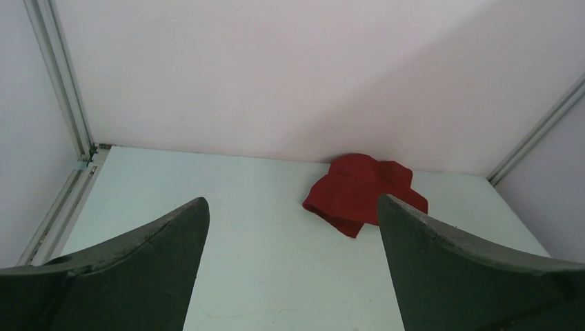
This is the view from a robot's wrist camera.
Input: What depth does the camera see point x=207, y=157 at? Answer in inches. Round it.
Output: 29
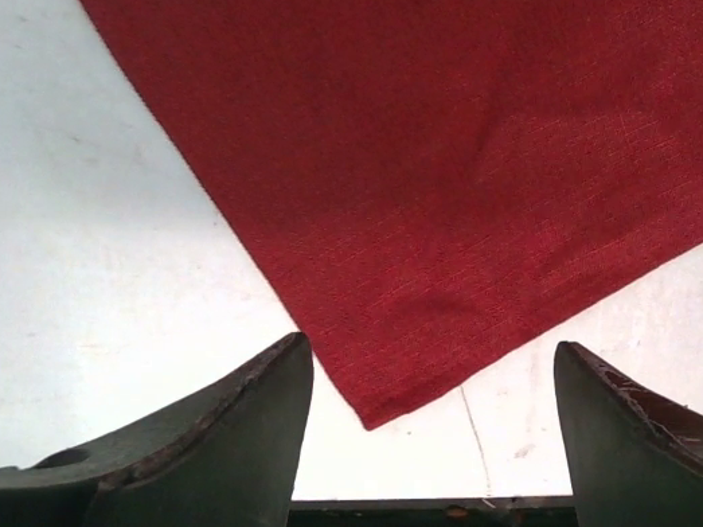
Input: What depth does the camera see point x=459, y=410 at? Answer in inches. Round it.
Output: 9
